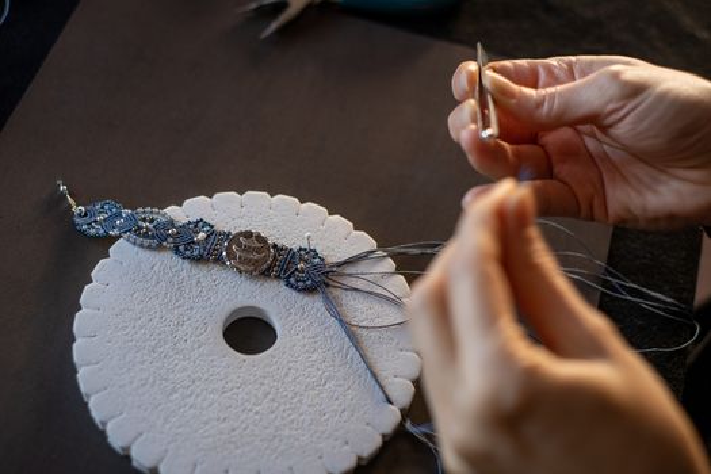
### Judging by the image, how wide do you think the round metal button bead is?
0.8 inches

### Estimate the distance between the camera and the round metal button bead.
20.7 inches

